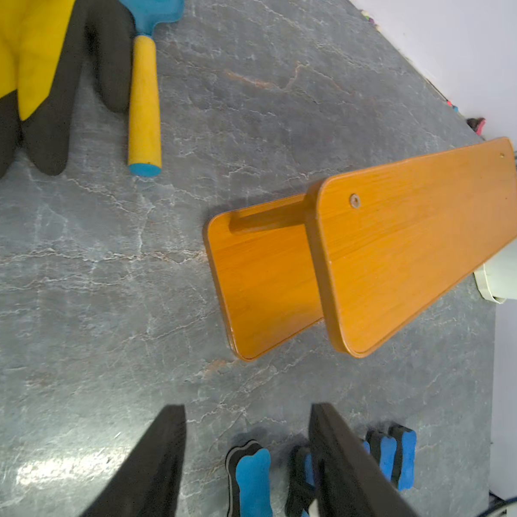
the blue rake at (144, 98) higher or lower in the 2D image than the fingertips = higher
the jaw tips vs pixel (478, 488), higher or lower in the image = higher
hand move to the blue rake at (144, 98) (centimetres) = left: 7.6 / up: 8.8 / forward: 18.9
